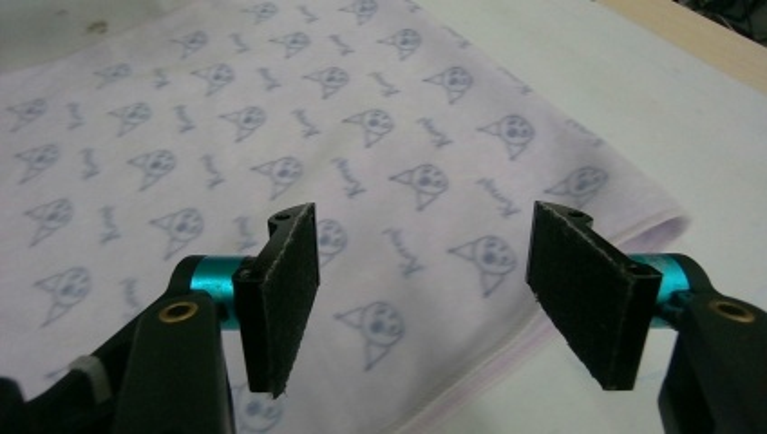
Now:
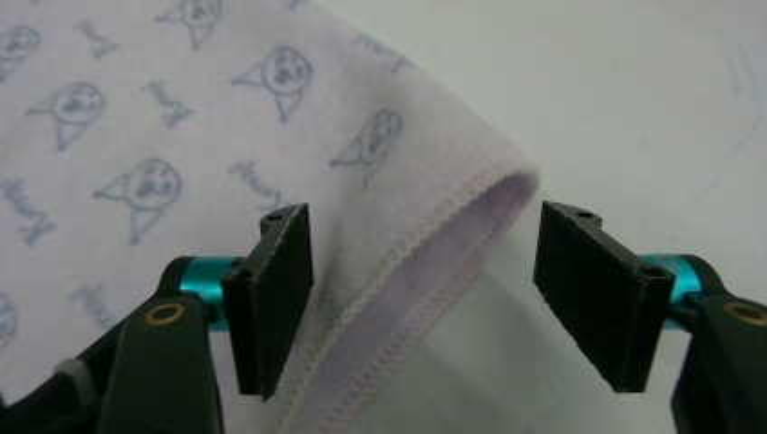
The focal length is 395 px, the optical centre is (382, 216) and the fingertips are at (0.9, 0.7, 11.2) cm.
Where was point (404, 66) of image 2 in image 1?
[602, 144]
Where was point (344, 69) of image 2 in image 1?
[557, 137]
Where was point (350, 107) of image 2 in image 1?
[559, 160]
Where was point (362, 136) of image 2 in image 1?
[569, 179]
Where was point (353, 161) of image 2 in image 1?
[563, 193]
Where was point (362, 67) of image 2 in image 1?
[571, 138]
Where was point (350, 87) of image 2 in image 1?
[560, 149]
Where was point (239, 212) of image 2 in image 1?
[484, 207]
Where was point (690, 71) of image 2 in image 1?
out of view
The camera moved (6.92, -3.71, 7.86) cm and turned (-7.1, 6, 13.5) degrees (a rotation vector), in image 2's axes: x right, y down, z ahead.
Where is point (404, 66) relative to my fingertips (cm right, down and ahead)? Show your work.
Match in image 1: (602, 144)
Lens distortion: small
With the camera's turn undone = (602, 144) rotated by (7.1, -6, -13.5) degrees = (530, 52)
Parallax in x = 530 - 404 = 126 px
Pixels from centre = 530 - 382 = 148 px
Depth = (focal length * move right - pixels from centre * move ahead) / parallax = (395 * 6.92 - 148 * 7.86) / 126 = (2733.4 - 1163.28) / 126 = 1570.12 / 126 = 12.5 cm
Right of the camera = (x - centre x) * depth / focal length = (404 - 382) * 12.5 / 395 = 0.7 cm
Down from the camera = (y - centre y) * depth / focal length = (66 - 216) * 12.5 / 395 = -4.7 cm
Offset = (right, down, depth) - fingertips = (0.7, -4.7, 12.5) - (0.9, 0.7, 11.2) = (-0.2, -5.4, 1.3) cm
Between the fingers? no
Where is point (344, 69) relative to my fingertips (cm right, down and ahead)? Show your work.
Match in image 1: (557, 137)
Lens distortion: small
With the camera's turn undone = (557, 137) rotated by (7.1, -6, -13.5) degrees = (487, 54)
Parallax in x = 487 - 344 = 143 px
Pixels from centre = 487 - 382 = 105 px
Depth = (focal length * move right - pixels from centre * move ahead) / parallax = (395 * 6.92 - 105 * 7.86) / 143 = (2733.4 - 825.3) / 143 = 1908.1 / 143 = 13.3 cm
Right of the camera = (x - centre x) * depth / focal length = (344 - 382) * 13.3 / 395 = -1.3 cm
Down from the camera = (y - centre y) * depth / focal length = (69 - 216) * 13.3 / 395 = -4.9 cm
Offset = (right, down, depth) - fingertips = (-1.3, -4.9, 13.3) - (0.9, 0.7, 11.2) = (-2.2, -5.6, 2.1) cm
Between the fingers? no
